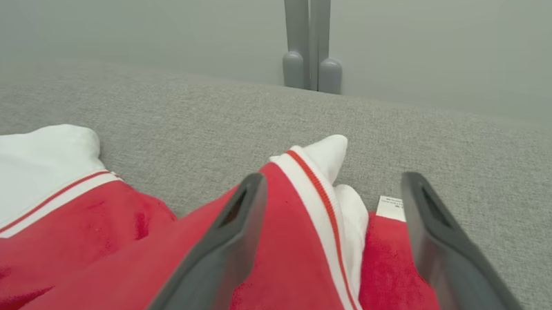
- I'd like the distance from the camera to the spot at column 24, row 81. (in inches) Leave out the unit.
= 13.9
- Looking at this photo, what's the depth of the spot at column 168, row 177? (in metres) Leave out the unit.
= 0.239
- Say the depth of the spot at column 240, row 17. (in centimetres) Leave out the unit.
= 59.8
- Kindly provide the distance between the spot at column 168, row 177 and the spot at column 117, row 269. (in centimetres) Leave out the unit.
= 11.0
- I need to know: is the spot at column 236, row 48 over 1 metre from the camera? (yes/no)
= no
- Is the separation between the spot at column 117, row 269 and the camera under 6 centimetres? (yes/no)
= no
